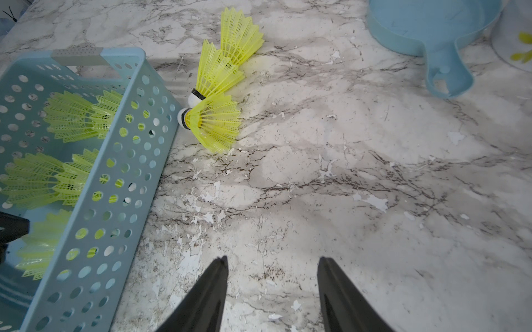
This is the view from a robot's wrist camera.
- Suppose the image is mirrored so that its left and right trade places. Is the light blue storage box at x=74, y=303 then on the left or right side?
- Right.
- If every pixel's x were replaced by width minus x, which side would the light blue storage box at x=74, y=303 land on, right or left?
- Right.
